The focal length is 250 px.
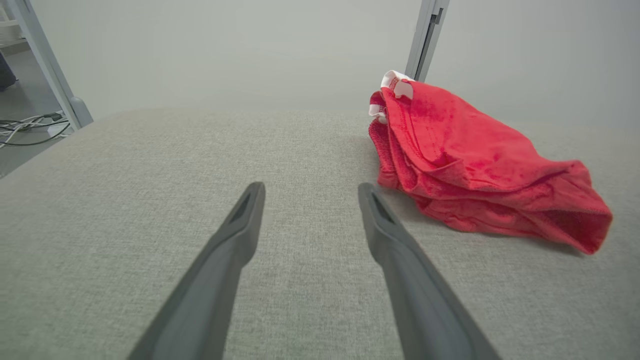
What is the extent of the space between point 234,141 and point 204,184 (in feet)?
0.283

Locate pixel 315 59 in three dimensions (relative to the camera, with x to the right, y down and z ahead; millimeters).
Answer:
(-8, -293, 633)

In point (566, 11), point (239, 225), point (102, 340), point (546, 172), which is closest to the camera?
point (239, 225)

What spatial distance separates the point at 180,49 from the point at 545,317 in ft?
2.679

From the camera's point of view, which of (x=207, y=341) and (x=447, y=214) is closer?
(x=207, y=341)

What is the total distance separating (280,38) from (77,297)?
619 millimetres

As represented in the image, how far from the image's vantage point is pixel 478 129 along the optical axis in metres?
0.211

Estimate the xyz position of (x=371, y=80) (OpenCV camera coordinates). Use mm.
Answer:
(140, -250, 659)

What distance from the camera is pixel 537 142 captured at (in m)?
0.326

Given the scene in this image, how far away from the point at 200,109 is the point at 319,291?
1.178 feet

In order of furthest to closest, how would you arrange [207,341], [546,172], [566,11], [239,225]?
[566,11]
[546,172]
[239,225]
[207,341]

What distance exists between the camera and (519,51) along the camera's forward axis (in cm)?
61.2

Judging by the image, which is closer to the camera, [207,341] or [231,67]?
[207,341]

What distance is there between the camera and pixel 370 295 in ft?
0.516

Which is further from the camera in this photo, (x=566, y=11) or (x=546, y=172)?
(x=566, y=11)

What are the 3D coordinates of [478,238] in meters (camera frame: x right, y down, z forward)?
(0.127, 0.052, 0.192)

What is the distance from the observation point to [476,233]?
0.196 meters

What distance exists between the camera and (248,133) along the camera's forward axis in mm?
326

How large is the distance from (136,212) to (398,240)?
0.732 ft

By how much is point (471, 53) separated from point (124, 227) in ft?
2.575

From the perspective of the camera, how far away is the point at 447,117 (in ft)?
0.706

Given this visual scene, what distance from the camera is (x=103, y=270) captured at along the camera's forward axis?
0.165m

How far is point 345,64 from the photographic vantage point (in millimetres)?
637
